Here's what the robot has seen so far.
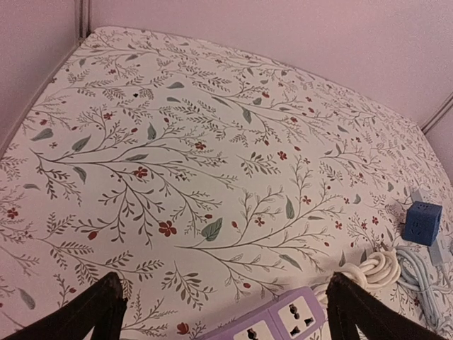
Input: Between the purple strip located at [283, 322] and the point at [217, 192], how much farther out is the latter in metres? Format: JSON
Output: {"answer_m": 0.102}
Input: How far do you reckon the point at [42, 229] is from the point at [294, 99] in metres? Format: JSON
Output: {"answer_m": 0.485}
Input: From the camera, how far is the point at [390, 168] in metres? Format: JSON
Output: {"answer_m": 0.457}
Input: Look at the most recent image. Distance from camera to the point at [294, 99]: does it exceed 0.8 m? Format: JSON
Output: {"answer": false}
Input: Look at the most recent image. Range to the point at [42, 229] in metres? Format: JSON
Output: {"answer_m": 0.197}
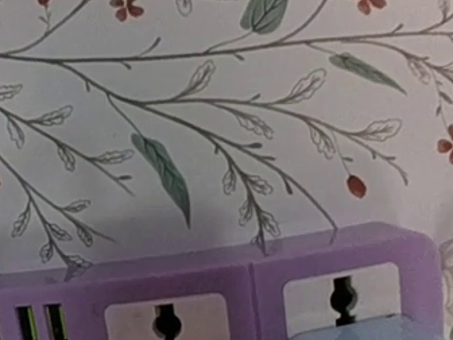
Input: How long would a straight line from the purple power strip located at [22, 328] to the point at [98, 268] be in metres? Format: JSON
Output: {"answer_m": 0.031}
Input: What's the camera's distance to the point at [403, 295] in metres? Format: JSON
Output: {"answer_m": 0.121}
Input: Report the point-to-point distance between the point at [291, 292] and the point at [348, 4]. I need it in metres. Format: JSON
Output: {"answer_m": 0.102}
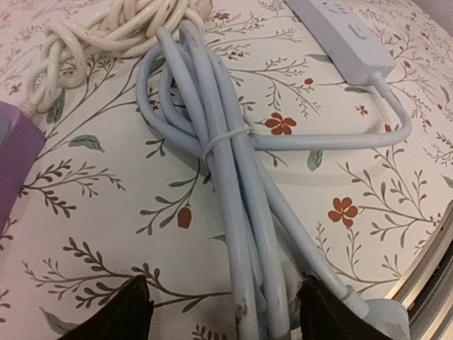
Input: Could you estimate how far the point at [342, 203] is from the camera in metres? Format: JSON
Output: {"answer_m": 0.124}
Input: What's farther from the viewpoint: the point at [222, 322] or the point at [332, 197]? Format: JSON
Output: {"answer": "point at [332, 197]"}
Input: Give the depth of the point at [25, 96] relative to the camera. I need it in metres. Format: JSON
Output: {"answer_m": 0.140}
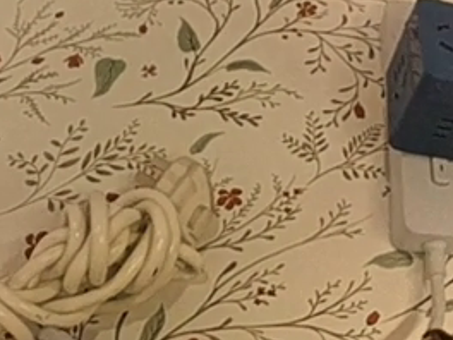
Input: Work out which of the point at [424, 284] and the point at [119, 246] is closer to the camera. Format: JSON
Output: {"answer": "point at [119, 246]"}
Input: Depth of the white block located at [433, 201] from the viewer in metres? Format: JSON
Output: {"answer_m": 0.294}
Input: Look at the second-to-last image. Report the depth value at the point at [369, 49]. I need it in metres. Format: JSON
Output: {"answer_m": 0.146}
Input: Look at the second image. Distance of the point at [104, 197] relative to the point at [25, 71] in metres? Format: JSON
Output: {"answer_m": 0.055}
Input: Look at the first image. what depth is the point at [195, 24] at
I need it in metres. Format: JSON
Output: {"answer_m": 0.490}
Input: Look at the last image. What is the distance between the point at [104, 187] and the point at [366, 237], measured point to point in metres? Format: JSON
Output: {"answer_m": 0.145}
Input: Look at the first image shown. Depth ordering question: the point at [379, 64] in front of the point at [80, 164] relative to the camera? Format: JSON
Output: {"answer": false}
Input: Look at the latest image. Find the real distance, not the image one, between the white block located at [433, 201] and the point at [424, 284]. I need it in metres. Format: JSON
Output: {"answer_m": 0.044}
